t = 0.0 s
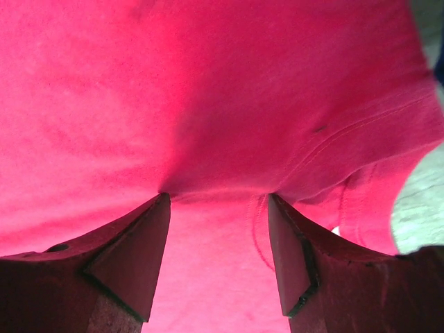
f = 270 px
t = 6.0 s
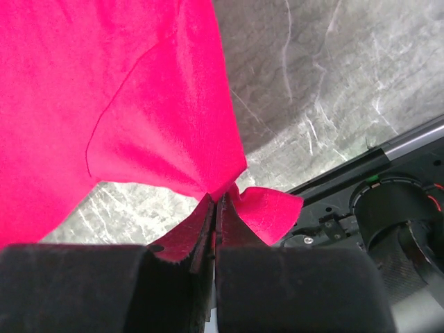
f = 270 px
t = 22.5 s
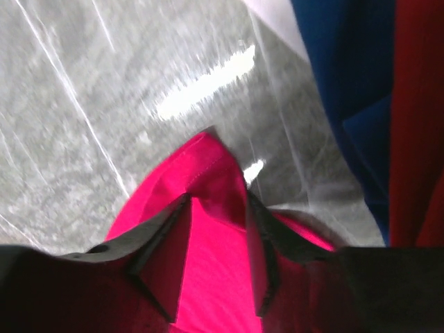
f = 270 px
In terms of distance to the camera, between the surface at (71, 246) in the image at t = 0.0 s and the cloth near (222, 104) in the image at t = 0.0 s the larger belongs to the cloth near (222, 104) in the image at t = 0.0 s.
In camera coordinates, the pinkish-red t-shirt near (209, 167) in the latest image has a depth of 14.3 cm.
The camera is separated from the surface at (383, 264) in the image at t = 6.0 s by 16.3 cm.
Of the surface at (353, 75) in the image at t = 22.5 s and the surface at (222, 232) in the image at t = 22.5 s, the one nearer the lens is the surface at (353, 75) in the image at t = 22.5 s.
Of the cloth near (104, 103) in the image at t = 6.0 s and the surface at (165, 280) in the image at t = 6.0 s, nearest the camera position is the surface at (165, 280) in the image at t = 6.0 s.
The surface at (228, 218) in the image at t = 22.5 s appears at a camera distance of 15.5 cm.
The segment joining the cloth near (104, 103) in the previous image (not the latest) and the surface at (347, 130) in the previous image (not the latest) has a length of 22.8 cm.
